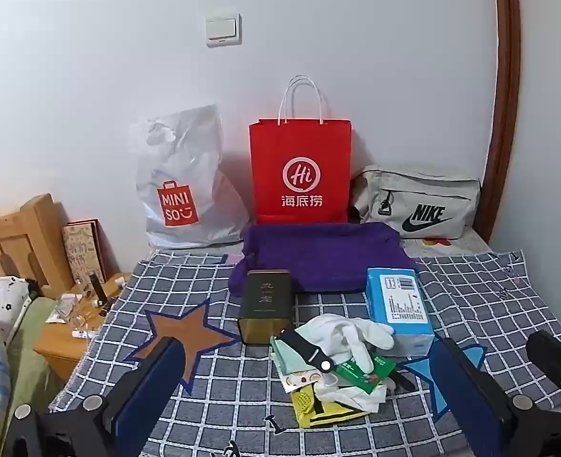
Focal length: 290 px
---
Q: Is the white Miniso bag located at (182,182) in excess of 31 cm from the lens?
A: yes
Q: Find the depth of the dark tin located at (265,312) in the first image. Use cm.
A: Relative to the camera, the dark tin located at (265,312) in the first image sits at a depth of 41.0 cm.
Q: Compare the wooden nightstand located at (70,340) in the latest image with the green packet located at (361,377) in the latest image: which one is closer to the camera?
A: Between the wooden nightstand located at (70,340) in the latest image and the green packet located at (361,377) in the latest image, the one more in the foreground is the green packet.
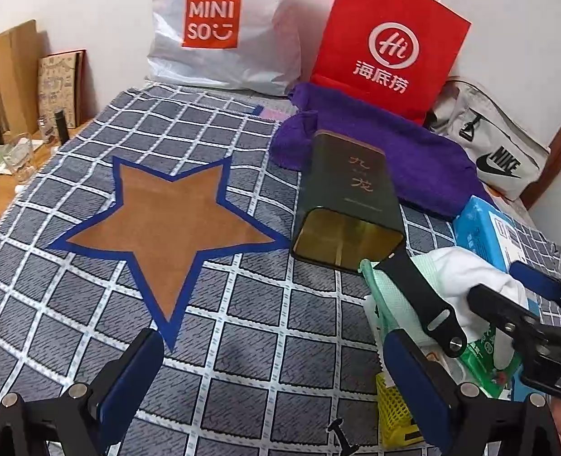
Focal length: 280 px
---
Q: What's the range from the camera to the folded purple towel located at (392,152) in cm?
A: By my estimate, the folded purple towel located at (392,152) is 40.1 cm from the camera.
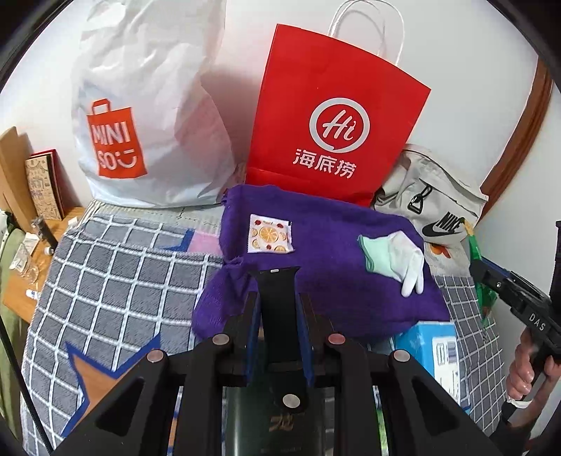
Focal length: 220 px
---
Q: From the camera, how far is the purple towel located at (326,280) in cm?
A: The purple towel located at (326,280) has a depth from the camera of 28.0 cm.
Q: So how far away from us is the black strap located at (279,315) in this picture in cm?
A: The black strap located at (279,315) lies at roughly 11.7 cm from the camera.
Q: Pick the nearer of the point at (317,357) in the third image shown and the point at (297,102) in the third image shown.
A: Measured from the camera, the closer of the point at (317,357) in the third image shown and the point at (297,102) in the third image shown is the point at (317,357) in the third image shown.
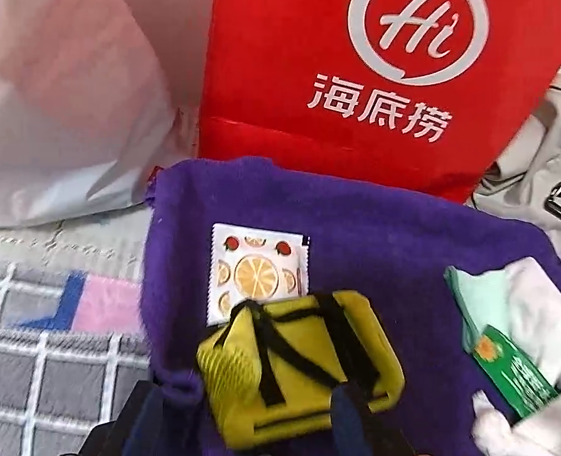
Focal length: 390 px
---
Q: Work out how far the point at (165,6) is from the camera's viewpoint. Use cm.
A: In camera coordinates, the point at (165,6) has a depth of 25.1 cm.
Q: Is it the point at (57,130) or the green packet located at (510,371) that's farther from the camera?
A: Checking the point at (57,130) against the green packet located at (510,371), the farther from the camera turns out to be the green packet located at (510,371).
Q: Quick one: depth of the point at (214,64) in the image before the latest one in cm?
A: The depth at the point at (214,64) in the image before the latest one is 25.3 cm.
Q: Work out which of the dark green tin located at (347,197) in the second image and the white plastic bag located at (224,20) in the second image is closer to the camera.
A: Of the dark green tin located at (347,197) in the second image and the white plastic bag located at (224,20) in the second image, the one in front from the camera's view is the dark green tin.
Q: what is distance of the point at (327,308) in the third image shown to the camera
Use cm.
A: Relative to the camera, the point at (327,308) in the third image shown sits at a depth of 25.3 cm.
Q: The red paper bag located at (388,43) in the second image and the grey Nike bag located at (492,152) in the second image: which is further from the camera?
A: Ranking the red paper bag located at (388,43) in the second image and the grey Nike bag located at (492,152) in the second image by depth, the farther comes out as the grey Nike bag.
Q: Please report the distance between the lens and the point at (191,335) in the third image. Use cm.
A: Relative to the camera, the point at (191,335) in the third image sits at a depth of 19.4 cm.
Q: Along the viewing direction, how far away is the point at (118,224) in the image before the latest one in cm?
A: The photo places the point at (118,224) in the image before the latest one at a depth of 24.6 cm.
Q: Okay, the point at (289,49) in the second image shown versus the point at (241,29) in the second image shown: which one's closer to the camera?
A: Between the point at (241,29) in the second image shown and the point at (289,49) in the second image shown, the nearer to the camera turns out to be the point at (241,29) in the second image shown.
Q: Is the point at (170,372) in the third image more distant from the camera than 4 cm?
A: yes
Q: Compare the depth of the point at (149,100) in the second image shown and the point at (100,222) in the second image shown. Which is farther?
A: Given the point at (149,100) in the second image shown and the point at (100,222) in the second image shown, the farther one from the lens is the point at (149,100) in the second image shown.
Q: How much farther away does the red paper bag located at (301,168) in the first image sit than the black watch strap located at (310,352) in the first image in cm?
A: The distance from the camera to the red paper bag located at (301,168) in the first image exceeds that to the black watch strap located at (310,352) in the first image by 29.8 cm.
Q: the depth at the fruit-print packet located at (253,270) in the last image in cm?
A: The photo places the fruit-print packet located at (253,270) in the last image at a depth of 23.2 cm.
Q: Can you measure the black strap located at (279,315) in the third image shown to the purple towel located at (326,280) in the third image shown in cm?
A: The black strap located at (279,315) in the third image shown and the purple towel located at (326,280) in the third image shown are 17.5 cm apart.
